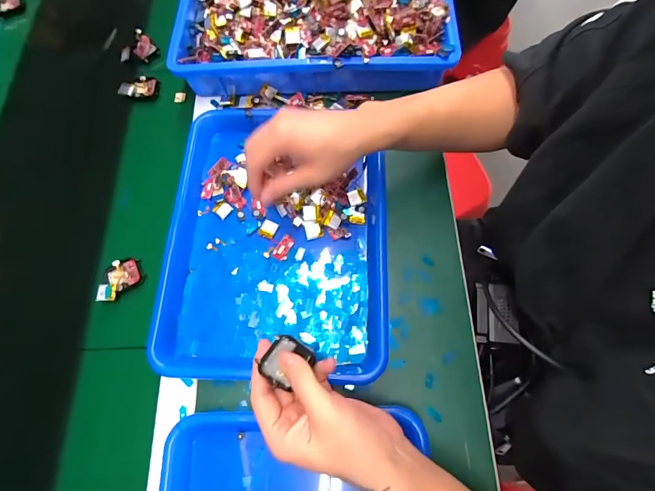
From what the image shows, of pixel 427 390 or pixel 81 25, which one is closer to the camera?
pixel 427 390

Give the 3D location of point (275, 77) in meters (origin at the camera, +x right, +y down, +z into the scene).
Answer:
(-0.068, -0.223, 0.462)

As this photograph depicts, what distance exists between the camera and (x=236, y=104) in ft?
1.629

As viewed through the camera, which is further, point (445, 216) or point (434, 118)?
point (445, 216)

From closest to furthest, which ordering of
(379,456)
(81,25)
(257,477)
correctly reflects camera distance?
(379,456) < (257,477) < (81,25)

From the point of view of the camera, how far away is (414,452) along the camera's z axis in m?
0.271

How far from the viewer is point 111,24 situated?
1.112 meters

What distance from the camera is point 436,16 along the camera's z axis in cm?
43.9

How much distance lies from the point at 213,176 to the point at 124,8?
1092 mm

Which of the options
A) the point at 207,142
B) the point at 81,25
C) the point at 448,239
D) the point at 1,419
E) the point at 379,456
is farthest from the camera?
the point at 81,25

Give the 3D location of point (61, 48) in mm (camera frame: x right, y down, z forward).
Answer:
(-780, -580, 1022)

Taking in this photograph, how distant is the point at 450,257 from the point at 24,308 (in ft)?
3.154

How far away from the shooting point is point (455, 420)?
1.141ft

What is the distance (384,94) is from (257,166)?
25.8 centimetres

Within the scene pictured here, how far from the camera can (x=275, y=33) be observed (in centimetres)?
47.4

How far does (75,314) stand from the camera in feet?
2.917

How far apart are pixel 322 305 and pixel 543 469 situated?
0.291 meters

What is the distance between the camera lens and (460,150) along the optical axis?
39.7 cm

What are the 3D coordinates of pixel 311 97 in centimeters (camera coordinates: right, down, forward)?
(-2.2, -20.5, 48.1)

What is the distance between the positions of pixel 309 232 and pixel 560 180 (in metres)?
0.259

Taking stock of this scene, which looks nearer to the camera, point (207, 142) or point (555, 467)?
point (555, 467)

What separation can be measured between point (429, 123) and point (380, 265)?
0.530ft

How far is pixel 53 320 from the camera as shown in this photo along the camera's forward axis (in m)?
0.856
